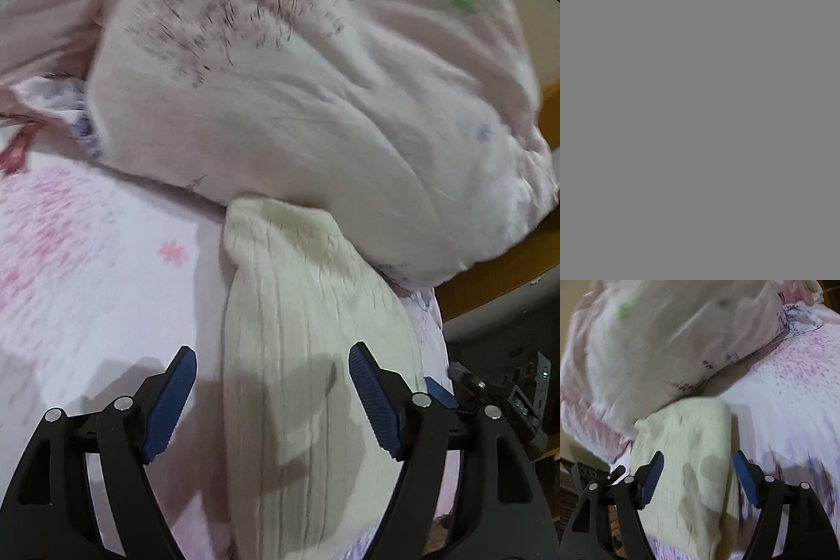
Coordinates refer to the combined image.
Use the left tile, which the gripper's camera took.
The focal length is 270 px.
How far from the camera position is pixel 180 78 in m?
0.102

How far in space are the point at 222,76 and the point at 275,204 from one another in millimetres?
89

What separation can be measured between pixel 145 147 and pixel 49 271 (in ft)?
0.307

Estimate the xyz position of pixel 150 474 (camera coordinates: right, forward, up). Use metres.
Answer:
(-0.063, 0.093, -0.096)

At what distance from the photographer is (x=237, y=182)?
0.544ft

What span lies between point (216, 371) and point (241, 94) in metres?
0.154

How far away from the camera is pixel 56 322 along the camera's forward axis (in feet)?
0.305

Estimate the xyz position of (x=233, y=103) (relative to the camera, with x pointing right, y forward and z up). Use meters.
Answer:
(-0.024, 0.116, 0.093)

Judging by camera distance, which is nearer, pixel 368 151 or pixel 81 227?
pixel 81 227

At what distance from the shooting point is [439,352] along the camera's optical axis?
440 millimetres

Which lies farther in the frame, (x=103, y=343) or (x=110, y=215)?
(x=110, y=215)

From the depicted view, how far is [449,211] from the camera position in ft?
0.606

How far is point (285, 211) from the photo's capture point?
0.547 ft

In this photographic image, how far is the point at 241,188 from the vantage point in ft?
0.560

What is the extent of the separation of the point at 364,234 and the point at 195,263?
0.454 ft

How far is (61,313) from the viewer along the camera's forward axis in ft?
0.318

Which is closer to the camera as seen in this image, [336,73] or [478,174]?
[336,73]
